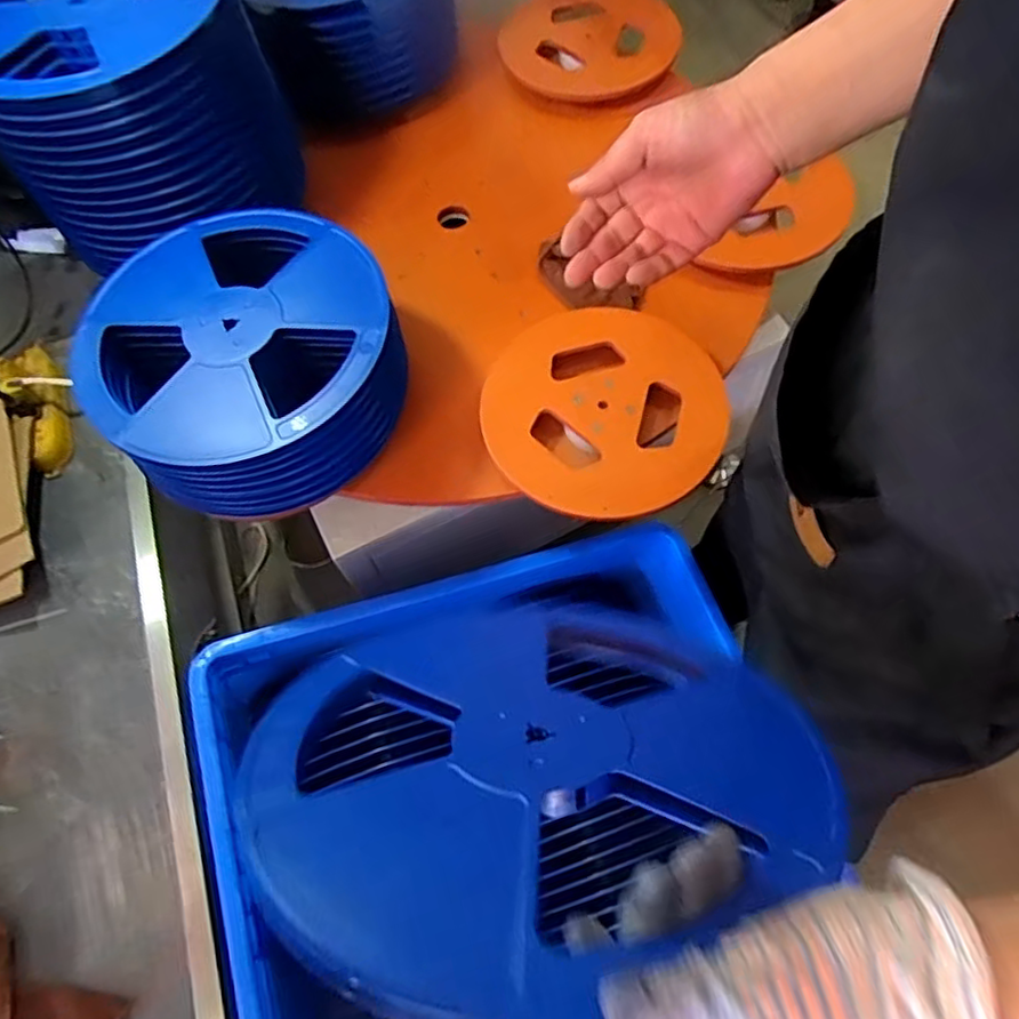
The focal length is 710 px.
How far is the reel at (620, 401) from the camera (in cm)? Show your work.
Edge pixels: (478, 413), (731, 413)
Actual size ≈ 28.6 cm
Size in the image = 731 - 478 = 253 px
Distance = focal length * actual size / size in the image = 710 * 28.6 / 253 = 80.3 cm
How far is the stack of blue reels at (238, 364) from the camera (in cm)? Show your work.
Edge pixels: (69, 364), (408, 364)
Actual size ≈ 36.8 cm
Size in the image = 408 - 69 = 339 px
Distance = focal length * actual size / size in the image = 710 * 36.8 / 339 = 77.1 cm
